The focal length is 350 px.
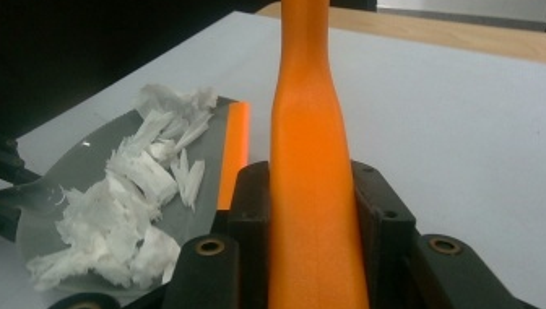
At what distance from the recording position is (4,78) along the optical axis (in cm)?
101.7

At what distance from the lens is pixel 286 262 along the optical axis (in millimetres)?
78

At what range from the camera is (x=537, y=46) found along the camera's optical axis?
1.284 ft

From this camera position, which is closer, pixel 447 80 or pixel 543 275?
pixel 543 275

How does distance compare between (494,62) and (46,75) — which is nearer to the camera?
(494,62)

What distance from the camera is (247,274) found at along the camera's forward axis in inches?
3.02

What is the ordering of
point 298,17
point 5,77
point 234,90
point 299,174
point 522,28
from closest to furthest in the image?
point 299,174, point 298,17, point 234,90, point 5,77, point 522,28

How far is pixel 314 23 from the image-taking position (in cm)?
11.7

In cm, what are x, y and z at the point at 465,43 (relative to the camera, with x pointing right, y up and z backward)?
(23.1, 13.3, -42.6)

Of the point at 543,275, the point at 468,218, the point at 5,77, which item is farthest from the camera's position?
the point at 5,77

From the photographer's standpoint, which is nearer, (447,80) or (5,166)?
(5,166)

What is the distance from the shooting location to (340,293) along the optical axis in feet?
0.239

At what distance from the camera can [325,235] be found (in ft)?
0.265

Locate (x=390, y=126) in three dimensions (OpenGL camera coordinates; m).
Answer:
(0.106, 0.025, -0.320)

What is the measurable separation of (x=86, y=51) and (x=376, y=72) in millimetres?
978

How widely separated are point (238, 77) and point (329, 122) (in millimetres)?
358

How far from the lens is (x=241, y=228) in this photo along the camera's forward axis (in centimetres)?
7.5

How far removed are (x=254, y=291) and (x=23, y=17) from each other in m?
1.192

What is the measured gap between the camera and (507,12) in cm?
149.9

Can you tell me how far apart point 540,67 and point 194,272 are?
395 millimetres

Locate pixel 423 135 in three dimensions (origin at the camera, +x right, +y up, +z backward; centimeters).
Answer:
(12.9, 1.6, -30.2)

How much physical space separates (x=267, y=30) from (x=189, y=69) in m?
0.131

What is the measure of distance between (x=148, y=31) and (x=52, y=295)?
3.215 ft
